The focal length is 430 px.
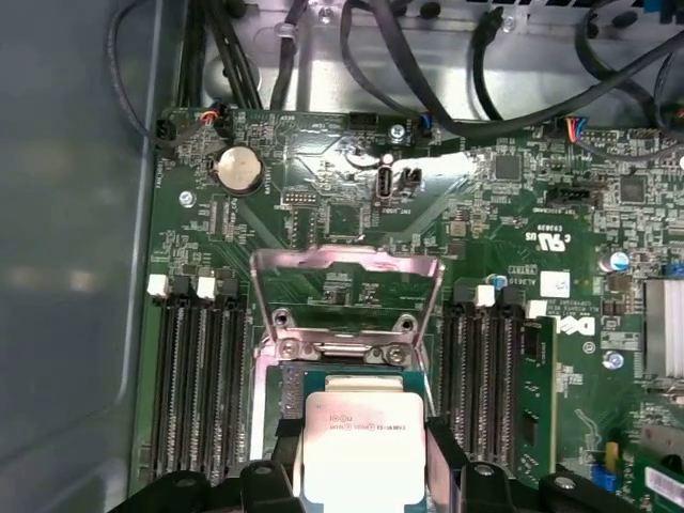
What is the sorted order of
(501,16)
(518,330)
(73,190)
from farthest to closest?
(501,16)
(518,330)
(73,190)

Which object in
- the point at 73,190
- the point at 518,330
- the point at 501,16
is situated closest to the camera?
the point at 73,190

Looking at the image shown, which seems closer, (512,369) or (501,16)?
(512,369)

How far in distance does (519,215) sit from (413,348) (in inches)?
3.07

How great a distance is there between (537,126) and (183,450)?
8.51 inches

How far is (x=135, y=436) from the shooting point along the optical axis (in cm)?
18.4

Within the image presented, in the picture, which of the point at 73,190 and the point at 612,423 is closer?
the point at 73,190

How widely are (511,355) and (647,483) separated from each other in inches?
2.51

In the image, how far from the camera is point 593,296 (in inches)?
7.47

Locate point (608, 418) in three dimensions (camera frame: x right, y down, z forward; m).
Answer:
(0.119, 0.070, 0.185)

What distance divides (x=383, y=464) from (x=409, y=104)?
162 millimetres

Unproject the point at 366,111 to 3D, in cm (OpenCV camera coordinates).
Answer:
(1.3, -7.4, 21.1)

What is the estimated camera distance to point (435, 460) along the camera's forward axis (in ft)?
0.430

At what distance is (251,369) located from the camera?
0.609 ft

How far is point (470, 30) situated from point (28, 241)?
0.213 metres

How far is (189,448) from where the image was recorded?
183 mm

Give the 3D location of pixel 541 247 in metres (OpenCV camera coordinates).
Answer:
(0.091, -0.006, 0.191)

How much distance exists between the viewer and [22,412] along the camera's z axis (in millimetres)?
124

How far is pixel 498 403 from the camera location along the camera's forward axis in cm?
18.2

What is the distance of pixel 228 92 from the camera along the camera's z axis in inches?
8.40

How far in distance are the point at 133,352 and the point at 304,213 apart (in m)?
0.096

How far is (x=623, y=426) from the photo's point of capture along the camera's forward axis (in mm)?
185
